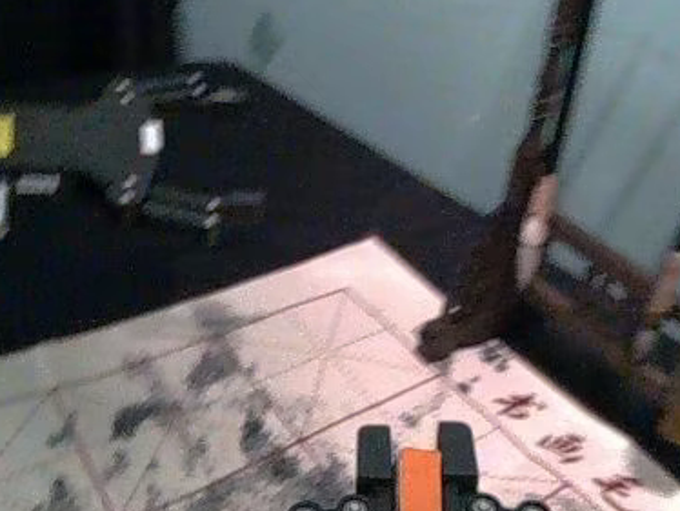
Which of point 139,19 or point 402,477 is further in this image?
point 139,19

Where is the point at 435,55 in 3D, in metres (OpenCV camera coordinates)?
(0.081, -0.169, 0.594)

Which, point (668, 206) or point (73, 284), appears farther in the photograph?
point (73, 284)

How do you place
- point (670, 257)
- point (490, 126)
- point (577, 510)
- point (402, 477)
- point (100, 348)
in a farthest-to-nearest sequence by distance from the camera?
point (490, 126)
point (100, 348)
point (577, 510)
point (670, 257)
point (402, 477)

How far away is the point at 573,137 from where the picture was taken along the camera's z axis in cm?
50.0

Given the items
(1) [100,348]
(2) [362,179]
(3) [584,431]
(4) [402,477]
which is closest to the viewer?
(4) [402,477]

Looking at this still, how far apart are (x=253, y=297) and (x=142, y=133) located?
0.484 ft

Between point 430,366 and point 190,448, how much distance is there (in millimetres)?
148

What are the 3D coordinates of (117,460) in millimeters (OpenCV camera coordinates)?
(-110, 102, 367)

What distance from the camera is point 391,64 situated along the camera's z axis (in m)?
0.643

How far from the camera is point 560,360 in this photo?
1.459 ft

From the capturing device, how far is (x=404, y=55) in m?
0.626

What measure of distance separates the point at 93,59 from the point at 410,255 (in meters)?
0.640

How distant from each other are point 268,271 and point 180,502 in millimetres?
192

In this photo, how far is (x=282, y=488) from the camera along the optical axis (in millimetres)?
359

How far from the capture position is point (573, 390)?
0.423 meters

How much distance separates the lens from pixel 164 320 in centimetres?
45.8

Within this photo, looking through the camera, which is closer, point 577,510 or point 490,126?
point 577,510

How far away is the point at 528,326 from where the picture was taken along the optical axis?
47.1 centimetres

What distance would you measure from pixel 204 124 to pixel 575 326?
445 millimetres

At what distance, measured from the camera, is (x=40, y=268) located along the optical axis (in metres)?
0.493

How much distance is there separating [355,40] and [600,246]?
39.3cm

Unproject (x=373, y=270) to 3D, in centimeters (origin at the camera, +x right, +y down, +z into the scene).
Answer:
(2.5, 1.0, 51.6)
